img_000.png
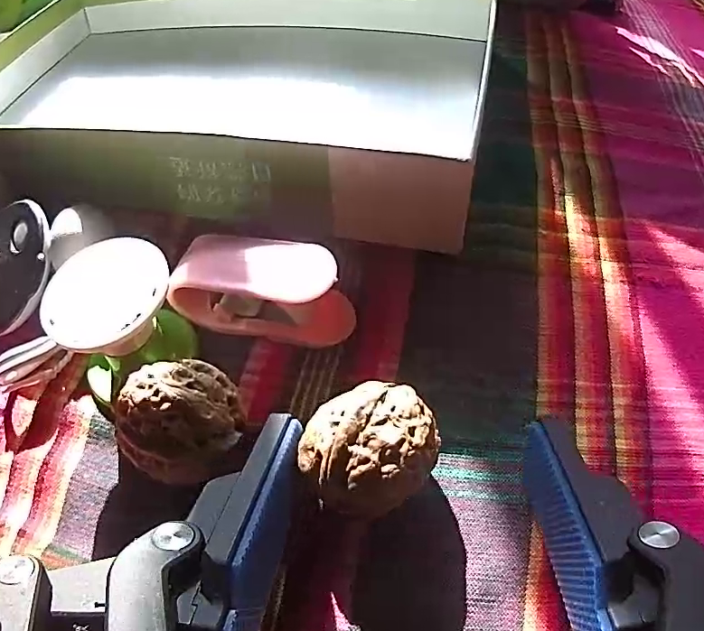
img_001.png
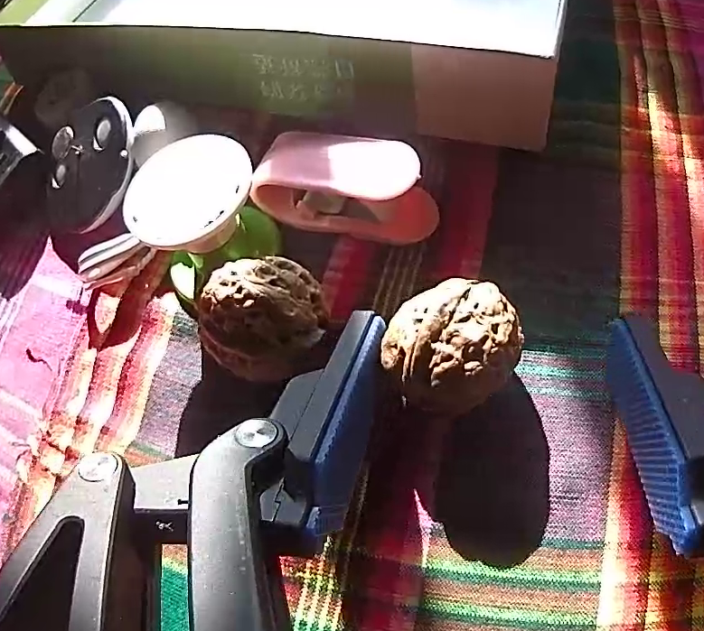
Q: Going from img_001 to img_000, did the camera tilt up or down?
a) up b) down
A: a
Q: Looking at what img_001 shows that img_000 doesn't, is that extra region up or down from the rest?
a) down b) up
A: a
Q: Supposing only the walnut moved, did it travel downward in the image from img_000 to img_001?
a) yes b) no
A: b
